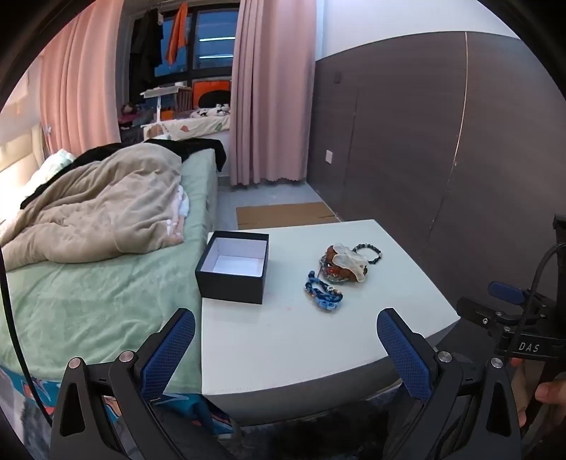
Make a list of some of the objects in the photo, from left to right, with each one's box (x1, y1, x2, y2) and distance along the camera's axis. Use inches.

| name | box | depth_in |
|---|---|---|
| black hanging garment | [20, 138, 227, 209] | 44.1 |
| black open box | [195, 231, 269, 304] | 16.0 |
| cardboard sheet | [236, 202, 339, 230] | 58.6 |
| blue braided bracelet | [305, 271, 343, 311] | 13.2 |

